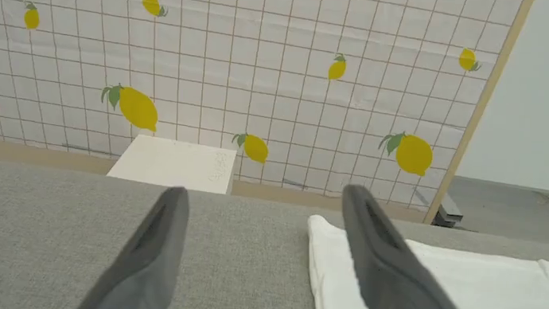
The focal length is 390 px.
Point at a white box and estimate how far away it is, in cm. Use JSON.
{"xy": [176, 166], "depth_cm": 78.7}
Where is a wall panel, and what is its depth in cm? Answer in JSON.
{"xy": [220, 17], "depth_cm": 72.8}
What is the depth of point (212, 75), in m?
0.785
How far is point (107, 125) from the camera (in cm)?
86.8
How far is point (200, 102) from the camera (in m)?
0.819
